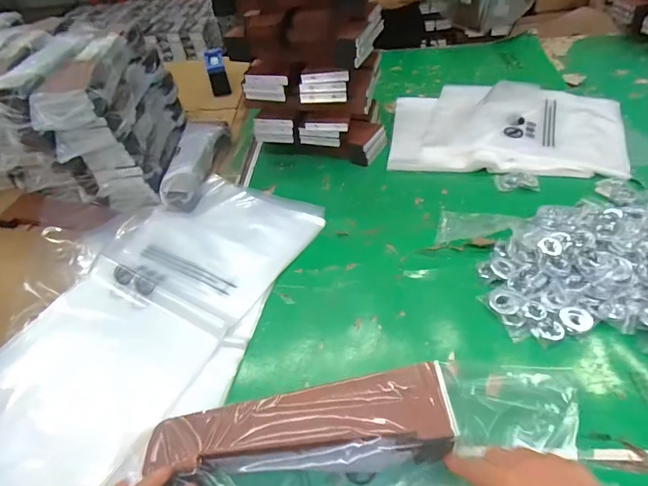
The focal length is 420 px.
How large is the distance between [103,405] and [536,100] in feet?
2.835

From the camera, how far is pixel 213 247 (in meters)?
0.661

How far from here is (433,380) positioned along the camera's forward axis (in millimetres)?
437

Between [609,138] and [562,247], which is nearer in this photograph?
[562,247]

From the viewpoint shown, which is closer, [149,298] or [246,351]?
[246,351]

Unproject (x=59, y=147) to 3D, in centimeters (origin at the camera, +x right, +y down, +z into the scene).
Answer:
(-38.0, -13.7, 60.3)

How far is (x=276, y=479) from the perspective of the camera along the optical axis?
0.422 meters

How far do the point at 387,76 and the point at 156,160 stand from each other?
563mm

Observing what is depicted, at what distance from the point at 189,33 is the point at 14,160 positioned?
64.18 inches

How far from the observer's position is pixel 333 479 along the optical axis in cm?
42.4

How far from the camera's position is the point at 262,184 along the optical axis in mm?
779

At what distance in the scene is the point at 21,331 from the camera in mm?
578

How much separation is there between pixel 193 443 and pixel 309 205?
415mm

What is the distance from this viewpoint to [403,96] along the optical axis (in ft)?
3.053

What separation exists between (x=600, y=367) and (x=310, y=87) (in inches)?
22.14

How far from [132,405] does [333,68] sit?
56.1 cm

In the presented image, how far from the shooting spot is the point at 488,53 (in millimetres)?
986

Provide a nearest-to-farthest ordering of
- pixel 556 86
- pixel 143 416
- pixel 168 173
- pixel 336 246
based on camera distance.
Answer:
pixel 143 416, pixel 336 246, pixel 168 173, pixel 556 86

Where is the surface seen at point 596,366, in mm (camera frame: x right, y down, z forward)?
(305, 138, 470)

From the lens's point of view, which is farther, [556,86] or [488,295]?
[556,86]

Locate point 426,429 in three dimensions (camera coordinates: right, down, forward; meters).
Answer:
(0.098, 0.179, 0.404)

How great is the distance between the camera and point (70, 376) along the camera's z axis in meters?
0.522

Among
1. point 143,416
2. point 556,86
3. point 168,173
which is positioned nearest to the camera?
point 143,416
